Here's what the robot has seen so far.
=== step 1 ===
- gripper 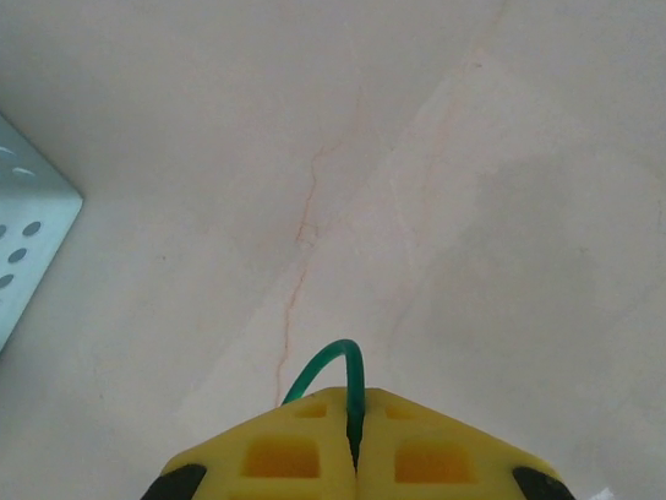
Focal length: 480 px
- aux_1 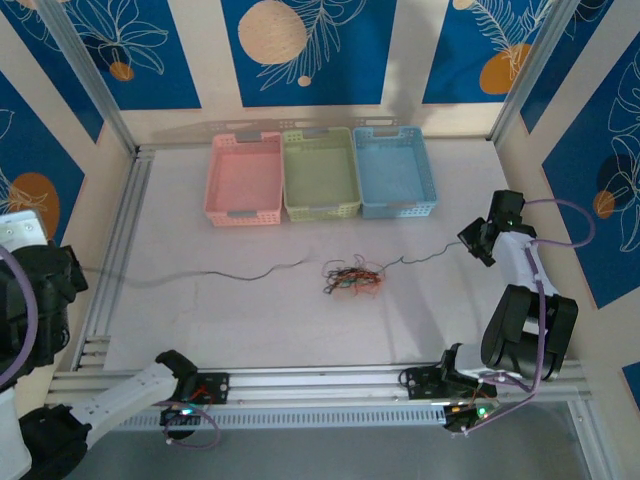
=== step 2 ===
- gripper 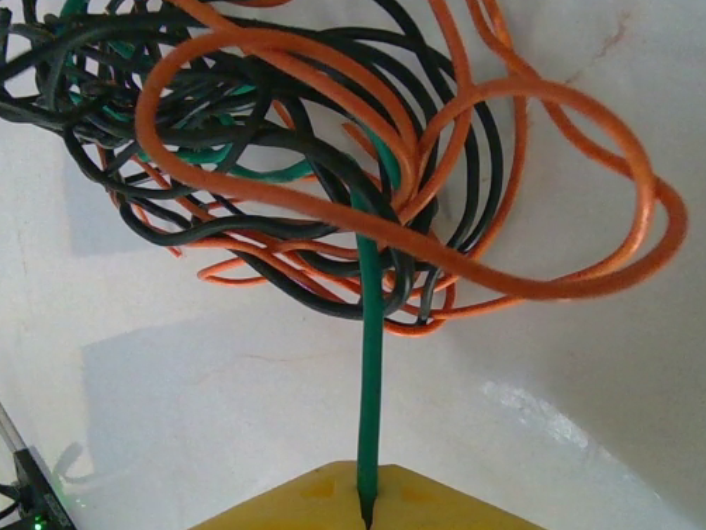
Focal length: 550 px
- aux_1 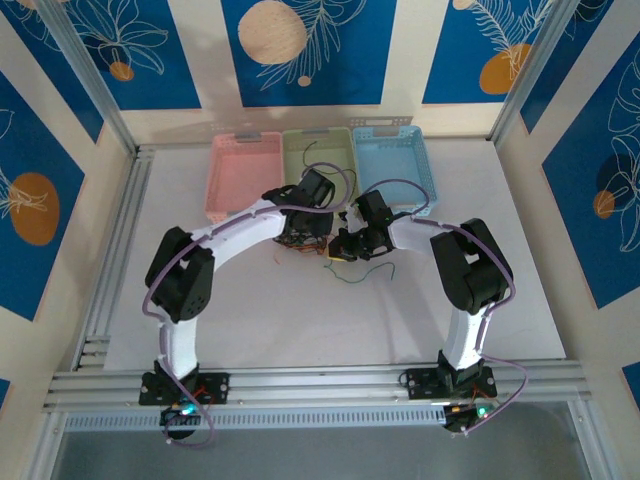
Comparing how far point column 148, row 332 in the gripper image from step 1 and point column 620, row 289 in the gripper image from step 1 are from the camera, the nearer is point column 620, row 289 in the gripper image from step 1.
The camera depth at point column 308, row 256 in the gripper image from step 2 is 10 cm.
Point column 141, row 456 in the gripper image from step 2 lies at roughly 27 cm from the camera.
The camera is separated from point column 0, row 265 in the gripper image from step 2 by 43 cm.
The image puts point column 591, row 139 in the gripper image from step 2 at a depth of 9 cm.
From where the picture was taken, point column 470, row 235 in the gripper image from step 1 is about 16 cm away.
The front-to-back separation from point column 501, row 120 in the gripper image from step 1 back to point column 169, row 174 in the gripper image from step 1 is 5 cm.
